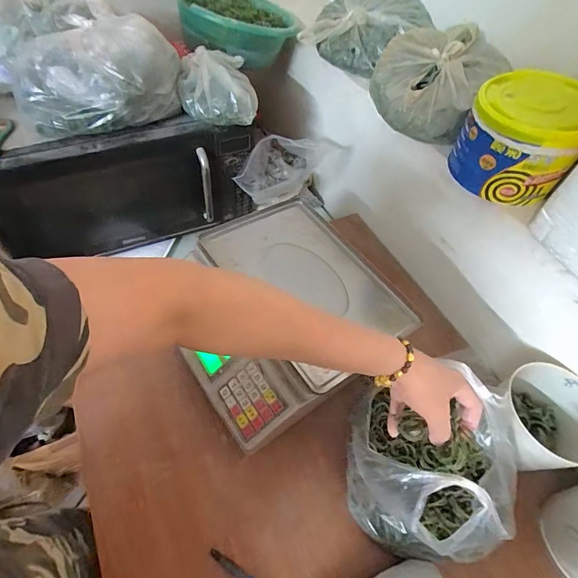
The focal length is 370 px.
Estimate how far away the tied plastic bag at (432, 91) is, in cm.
54.5
